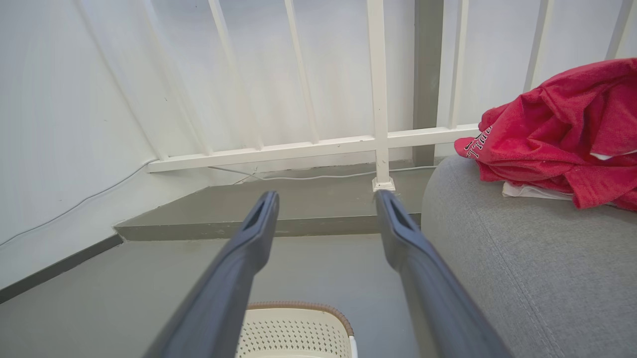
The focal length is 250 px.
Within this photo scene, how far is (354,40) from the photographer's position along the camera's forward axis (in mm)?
828

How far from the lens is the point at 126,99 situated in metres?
0.78

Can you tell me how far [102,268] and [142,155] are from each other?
41.9 cm

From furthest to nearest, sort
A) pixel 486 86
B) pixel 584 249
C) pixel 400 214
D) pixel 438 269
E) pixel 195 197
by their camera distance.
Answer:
pixel 195 197
pixel 486 86
pixel 584 249
pixel 400 214
pixel 438 269

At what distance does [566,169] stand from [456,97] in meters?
0.46

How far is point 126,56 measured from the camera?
752 millimetres

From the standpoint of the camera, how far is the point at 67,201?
0.79 metres

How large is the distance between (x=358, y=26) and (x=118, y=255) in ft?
3.87

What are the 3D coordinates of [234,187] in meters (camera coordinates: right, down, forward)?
(-0.354, 0.044, 1.014)

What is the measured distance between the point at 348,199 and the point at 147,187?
0.77m

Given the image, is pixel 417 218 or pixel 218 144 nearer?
pixel 417 218

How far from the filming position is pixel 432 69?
79.1 centimetres

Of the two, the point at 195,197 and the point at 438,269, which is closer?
the point at 438,269

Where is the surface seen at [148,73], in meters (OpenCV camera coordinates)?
(-0.581, -0.353, 0.806)

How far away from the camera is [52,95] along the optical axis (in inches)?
26.80

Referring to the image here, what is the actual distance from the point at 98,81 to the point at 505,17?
50.18 inches

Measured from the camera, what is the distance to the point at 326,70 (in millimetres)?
891

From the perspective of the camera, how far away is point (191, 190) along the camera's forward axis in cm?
102.9

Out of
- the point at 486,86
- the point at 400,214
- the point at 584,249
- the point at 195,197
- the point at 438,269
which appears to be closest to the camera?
the point at 438,269

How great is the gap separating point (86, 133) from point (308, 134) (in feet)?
2.50

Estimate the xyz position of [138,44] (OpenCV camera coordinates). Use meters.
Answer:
(-0.588, -0.432, 0.762)

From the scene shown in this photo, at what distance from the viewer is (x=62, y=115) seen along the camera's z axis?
2.331ft

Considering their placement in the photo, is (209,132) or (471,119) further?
(209,132)
